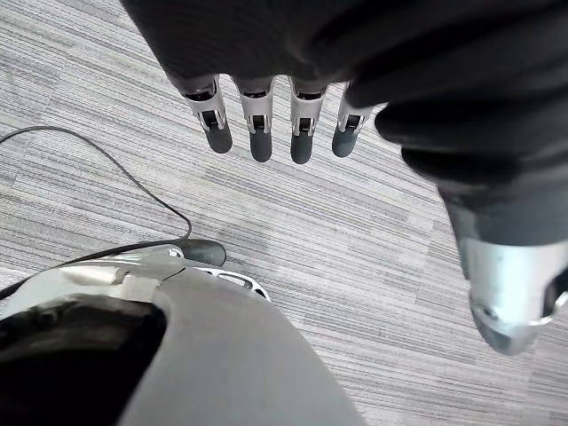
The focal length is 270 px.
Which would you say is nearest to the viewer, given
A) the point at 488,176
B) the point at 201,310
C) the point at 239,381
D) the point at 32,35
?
the point at 488,176

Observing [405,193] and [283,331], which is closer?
[283,331]

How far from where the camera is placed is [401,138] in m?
0.077

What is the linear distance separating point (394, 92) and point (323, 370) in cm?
13.9

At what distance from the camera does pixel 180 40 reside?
0.229ft

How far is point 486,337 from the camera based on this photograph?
0.354ft

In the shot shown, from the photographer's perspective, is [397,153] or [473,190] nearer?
[473,190]

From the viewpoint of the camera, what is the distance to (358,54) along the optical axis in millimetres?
61

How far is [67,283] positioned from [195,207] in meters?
0.419

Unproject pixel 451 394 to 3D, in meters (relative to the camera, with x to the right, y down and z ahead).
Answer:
(0.441, 0.479, 0.746)

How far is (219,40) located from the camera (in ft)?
0.225

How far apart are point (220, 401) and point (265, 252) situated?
521 millimetres

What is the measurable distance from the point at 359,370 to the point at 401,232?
365mm

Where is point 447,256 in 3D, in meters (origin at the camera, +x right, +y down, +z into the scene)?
(0.436, 0.100, 0.756)

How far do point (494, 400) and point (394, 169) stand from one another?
745 millimetres

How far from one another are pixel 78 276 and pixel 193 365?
12.4 cm

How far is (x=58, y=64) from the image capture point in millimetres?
523

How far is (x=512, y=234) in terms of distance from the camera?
72 millimetres

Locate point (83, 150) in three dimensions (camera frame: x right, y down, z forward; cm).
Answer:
(-40.7, -13.8, 53.0)

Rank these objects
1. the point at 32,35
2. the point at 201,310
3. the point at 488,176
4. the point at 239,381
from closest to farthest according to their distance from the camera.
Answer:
the point at 488,176 → the point at 239,381 → the point at 201,310 → the point at 32,35

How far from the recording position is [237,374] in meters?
0.107

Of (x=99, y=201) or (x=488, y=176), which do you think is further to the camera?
(x=99, y=201)

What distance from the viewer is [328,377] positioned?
0.487ft
